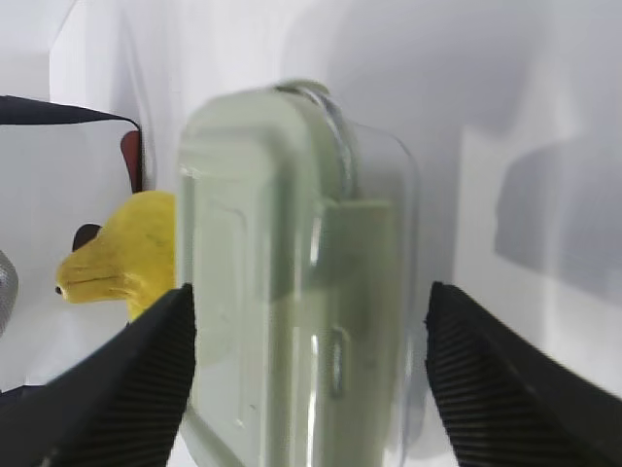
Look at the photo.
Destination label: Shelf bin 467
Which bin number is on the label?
Bin 467
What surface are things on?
A plain whitish surface
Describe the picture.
A pale green, box-like object with rounded edges sits on a whitish surface near a yellow item, with dark gripper fingers at the bottom.
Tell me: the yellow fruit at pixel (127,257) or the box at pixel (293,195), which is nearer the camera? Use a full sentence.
Out of the yellow fruit at pixel (127,257) and the box at pixel (293,195), closest to the camera is the box.
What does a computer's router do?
It passes data between networks, such as a home network and the internet.
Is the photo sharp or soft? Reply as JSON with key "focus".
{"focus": "soft"}
